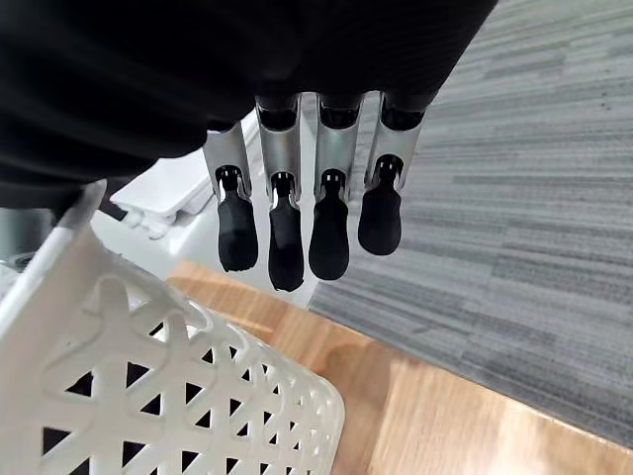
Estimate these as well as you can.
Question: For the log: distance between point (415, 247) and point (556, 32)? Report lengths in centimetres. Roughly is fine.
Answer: 76

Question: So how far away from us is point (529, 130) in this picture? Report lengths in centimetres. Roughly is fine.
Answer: 73

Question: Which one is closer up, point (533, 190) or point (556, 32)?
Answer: point (533, 190)

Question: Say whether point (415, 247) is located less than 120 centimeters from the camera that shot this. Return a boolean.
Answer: true

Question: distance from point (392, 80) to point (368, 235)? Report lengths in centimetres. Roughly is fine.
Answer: 6

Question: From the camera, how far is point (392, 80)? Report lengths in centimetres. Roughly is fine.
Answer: 6

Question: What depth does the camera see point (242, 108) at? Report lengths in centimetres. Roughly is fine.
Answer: 6

